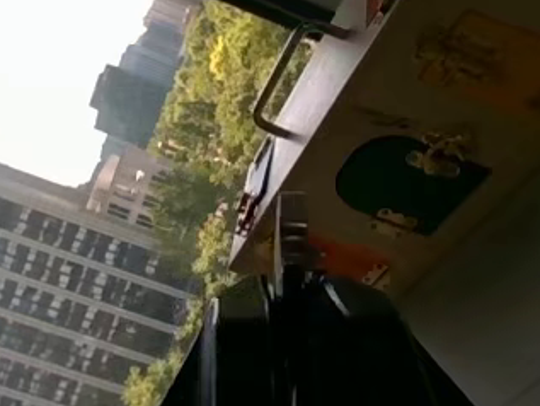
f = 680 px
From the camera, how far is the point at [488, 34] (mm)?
343
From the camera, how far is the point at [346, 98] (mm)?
383
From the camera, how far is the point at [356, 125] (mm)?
394
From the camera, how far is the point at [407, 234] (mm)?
452
